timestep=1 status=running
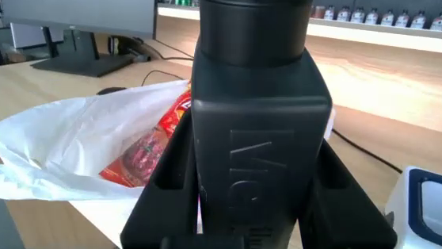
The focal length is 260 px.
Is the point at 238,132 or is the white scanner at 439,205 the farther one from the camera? The white scanner at 439,205.
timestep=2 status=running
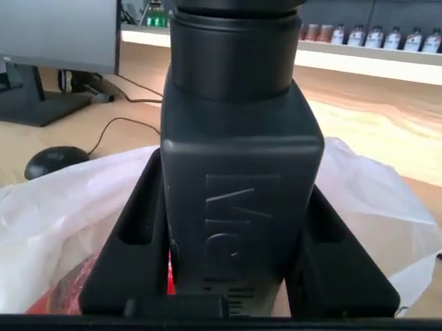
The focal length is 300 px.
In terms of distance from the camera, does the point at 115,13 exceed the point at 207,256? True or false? True.
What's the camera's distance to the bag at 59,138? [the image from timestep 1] Around 290 mm.
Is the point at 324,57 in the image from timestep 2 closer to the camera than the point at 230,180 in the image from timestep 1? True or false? False.
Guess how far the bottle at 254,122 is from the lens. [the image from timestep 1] Around 65 mm.
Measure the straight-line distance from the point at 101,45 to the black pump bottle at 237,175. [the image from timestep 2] Around 561 mm.
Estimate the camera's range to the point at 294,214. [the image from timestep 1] Around 90 mm.
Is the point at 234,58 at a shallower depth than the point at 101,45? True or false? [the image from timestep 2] True.
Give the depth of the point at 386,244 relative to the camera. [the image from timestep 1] Around 65 mm.
